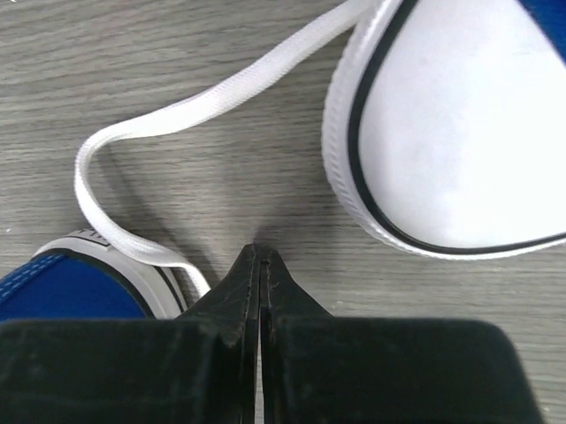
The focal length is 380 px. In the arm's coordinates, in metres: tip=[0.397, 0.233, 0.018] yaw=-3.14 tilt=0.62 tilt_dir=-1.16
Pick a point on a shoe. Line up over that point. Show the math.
Shoe: pixel (80, 282)
Going straight down, the gripper lands at: (262, 253)
Error right in the picture: about -0.056 m
Error up in the picture: about -0.003 m
Picture right, in the arm's axes = (cos(yaw), sin(yaw)) = (cos(-3.14), sin(-3.14)) = (-1.000, -0.002)
Picture up, in the arm's axes = (-sin(yaw), cos(yaw)) = (0.002, -1.000)
Move = error right * picture right + error up * picture up = -0.056 * (-1.000, -0.002) + (-0.003) * (0.002, -1.000) = (0.056, 0.003) m
Target = tip + move = (0.397, 0.233) + (0.056, 0.003) = (0.453, 0.236) m
Distance to move = sqrt(0.056^2 + 0.003^2) = 0.056 m
Lined up already (within 0.02 m)? 0.056 >= 0.02, so no
